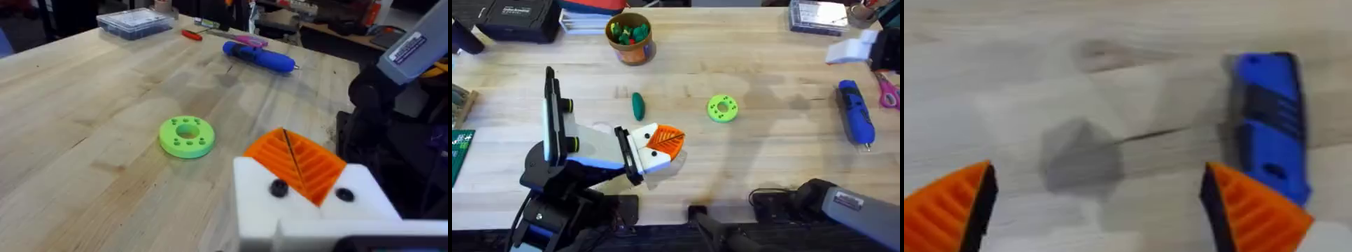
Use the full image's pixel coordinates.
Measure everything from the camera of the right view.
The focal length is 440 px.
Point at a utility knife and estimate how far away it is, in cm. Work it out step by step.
Pixel: (1267, 119)
Endpoints: (1237, 131), (1305, 127)
Apparent size = √((1305 - 1237)² + (131 - 127)²) = 68 px
Physical size ≈ 5.0 cm
Depth = focal length · physical size / apparent size = 440 · 5.0 / 68 = 32.4 cm
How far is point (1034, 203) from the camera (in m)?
0.37
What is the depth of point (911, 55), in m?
0.37
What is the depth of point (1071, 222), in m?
0.37
